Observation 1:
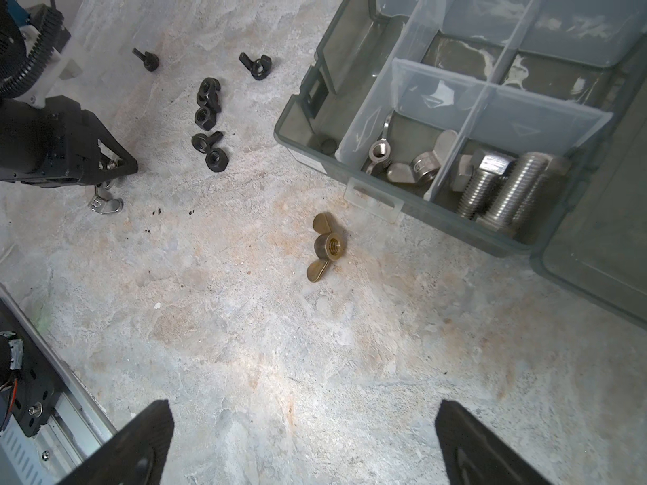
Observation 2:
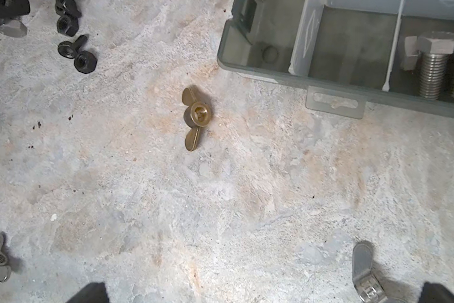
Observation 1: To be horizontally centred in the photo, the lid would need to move left.
